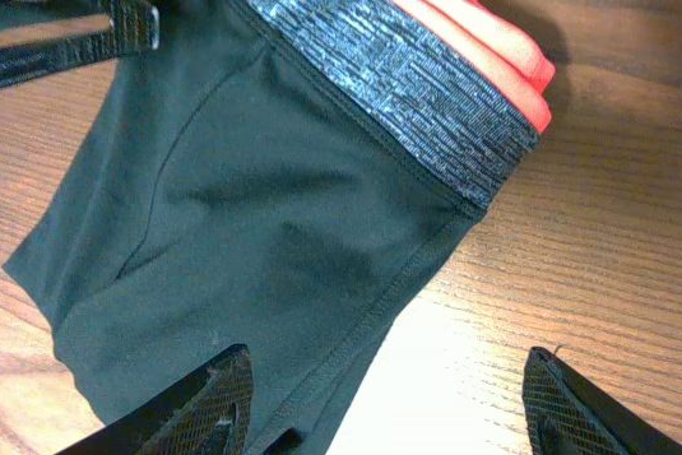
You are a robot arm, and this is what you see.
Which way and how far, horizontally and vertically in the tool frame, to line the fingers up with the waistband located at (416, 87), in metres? Move the gripper 0.009 metres right and 0.055 metres up.
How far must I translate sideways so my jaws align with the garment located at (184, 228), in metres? Roughly 0.100 metres left.
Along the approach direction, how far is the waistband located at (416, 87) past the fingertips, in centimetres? It's 8.5 centimetres.
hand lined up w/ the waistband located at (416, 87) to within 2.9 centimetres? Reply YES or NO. NO
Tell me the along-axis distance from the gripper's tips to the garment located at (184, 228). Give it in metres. 0.109 metres more.
